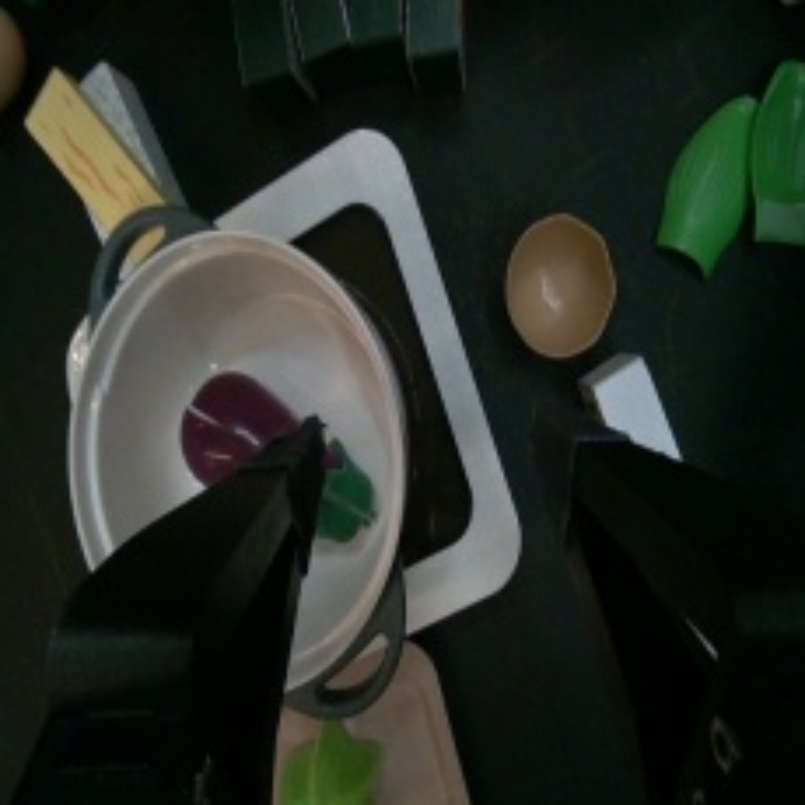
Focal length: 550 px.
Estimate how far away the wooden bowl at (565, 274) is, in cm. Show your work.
True size: about 4.0 cm
Opposite edges: (505, 287), (614, 287)
Apparent size = 614 - 505 = 109 px
Depth = focal length * true size / apparent size = 550 * 4.0 / 109 = 20.2 cm
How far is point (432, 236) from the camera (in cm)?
23.3
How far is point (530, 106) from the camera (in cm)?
22.7
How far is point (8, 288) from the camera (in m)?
0.270
